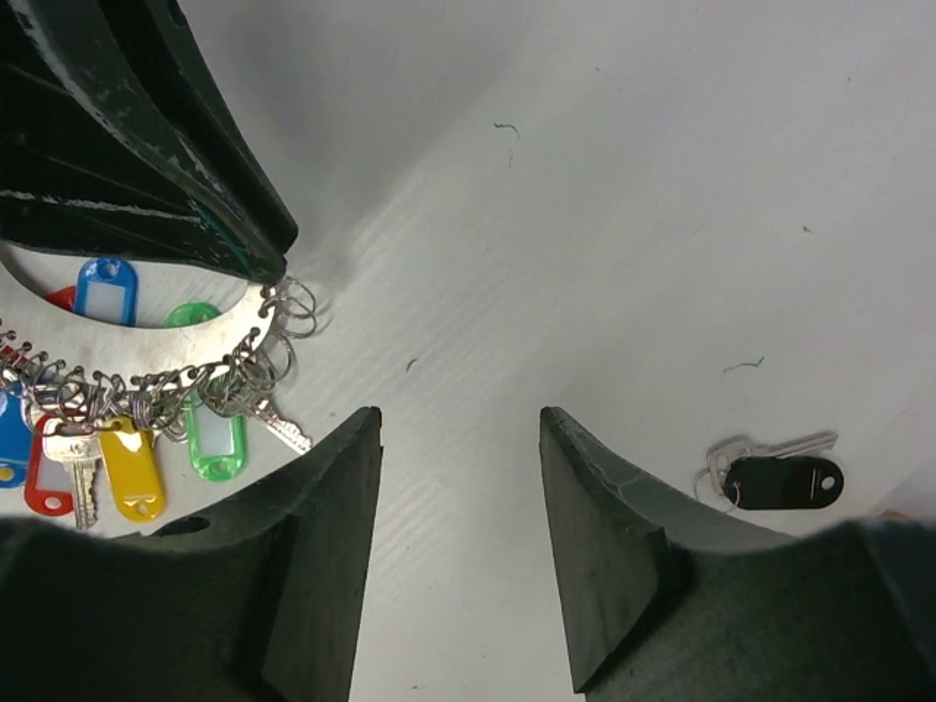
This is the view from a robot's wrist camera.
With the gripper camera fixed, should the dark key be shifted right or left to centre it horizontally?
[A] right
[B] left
[B] left
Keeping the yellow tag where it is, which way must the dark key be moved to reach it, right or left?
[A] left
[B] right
[A] left
